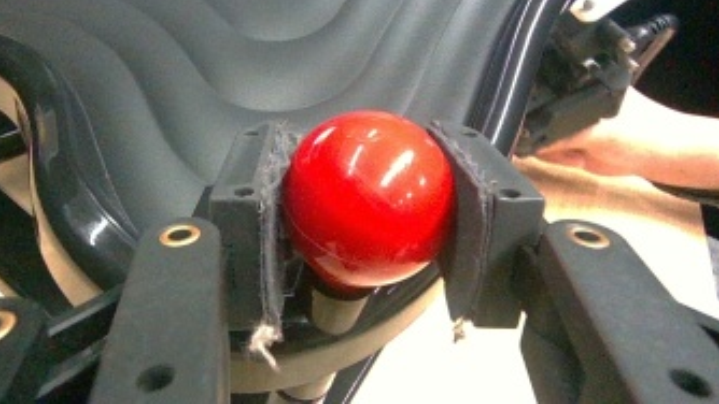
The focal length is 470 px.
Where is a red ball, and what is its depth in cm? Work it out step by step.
Location: (367, 183)
Edge pixels: (285, 215), (450, 182)
Span in pixels = sqrt((450 - 285)**2 + (215 - 182)**2) = 168 px
Real span ~ 3.1 cm
Depth = focal length * real span / span in pixels = 470 * 3.1 / 168 = 8.7 cm
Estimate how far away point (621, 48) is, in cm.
22.7
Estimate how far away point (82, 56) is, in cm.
16.9
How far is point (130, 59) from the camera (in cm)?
17.0
